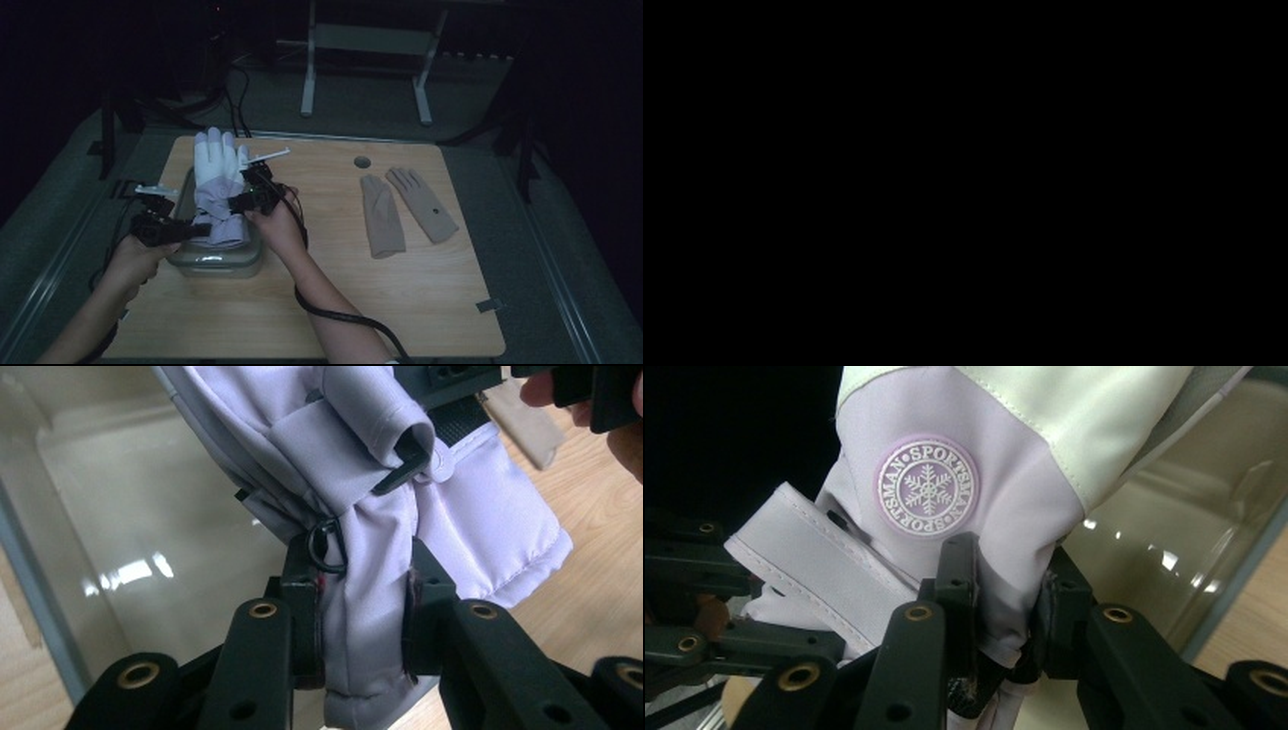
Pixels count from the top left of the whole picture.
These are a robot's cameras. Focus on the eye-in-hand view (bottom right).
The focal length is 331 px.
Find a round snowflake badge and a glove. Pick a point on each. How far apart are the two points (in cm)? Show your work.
Round snowflake badge: pixel (926, 486), depth: about 8.9 cm
Glove: pixel (1001, 594), depth: about 8.8 cm
Offset across the image: about 3.5 cm
Depth offset = 8.9 - 8.8 = 0.1 cm
Total distance = sqrt(offset across the image^2 + depth offset^2) = sqrt(3.5^2 + 0.1^2) = 3.5 cm
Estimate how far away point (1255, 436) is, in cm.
17.0
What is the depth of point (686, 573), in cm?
13.5
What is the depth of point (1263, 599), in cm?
18.6
